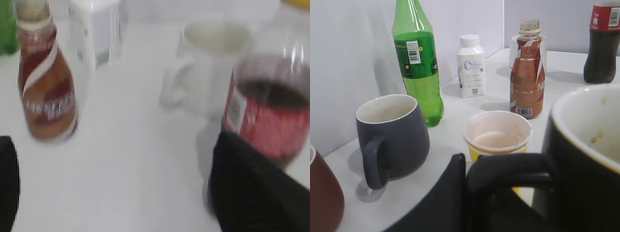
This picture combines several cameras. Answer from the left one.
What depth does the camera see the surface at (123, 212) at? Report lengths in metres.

0.327

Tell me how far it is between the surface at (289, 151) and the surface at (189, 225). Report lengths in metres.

0.098

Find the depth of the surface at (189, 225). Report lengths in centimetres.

32.4

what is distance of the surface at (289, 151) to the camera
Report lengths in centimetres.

31.4

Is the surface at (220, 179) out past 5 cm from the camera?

yes

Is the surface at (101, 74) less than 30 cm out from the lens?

no

